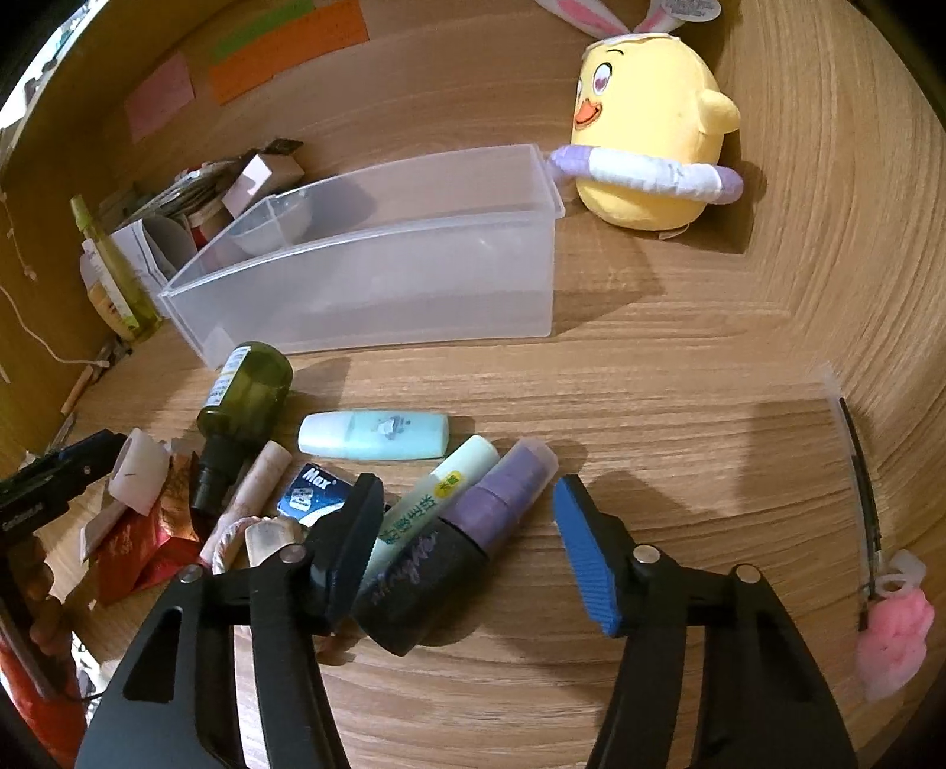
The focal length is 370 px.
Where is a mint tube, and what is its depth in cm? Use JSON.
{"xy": [372, 434], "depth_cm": 15.3}
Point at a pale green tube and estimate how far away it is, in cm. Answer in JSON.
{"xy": [432, 502], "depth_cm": 12.5}
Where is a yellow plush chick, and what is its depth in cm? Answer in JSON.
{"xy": [644, 147], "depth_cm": 17.7}
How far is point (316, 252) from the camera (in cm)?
15.9
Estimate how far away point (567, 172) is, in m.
0.219
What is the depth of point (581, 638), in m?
0.097
